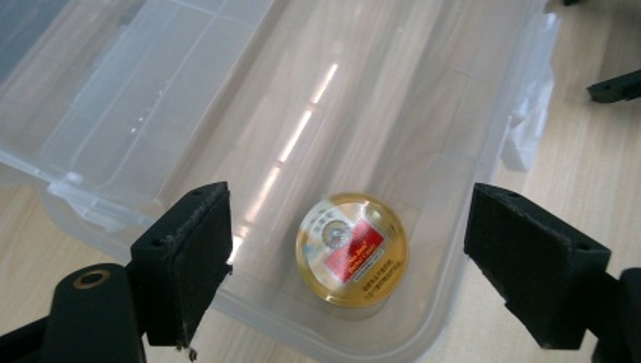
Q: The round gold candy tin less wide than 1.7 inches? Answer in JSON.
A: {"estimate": false}
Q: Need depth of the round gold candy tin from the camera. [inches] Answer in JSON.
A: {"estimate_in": 8.8}
